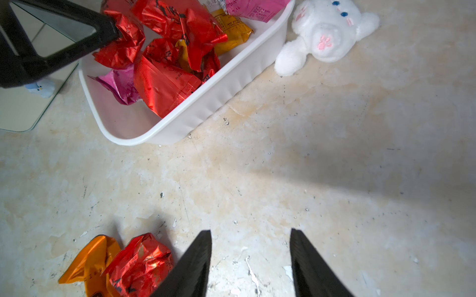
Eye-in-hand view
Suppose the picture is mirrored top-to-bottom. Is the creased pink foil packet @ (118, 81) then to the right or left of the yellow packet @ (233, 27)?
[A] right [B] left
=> [B] left
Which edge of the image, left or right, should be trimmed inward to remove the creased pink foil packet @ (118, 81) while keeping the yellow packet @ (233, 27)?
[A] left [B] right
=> [A] left
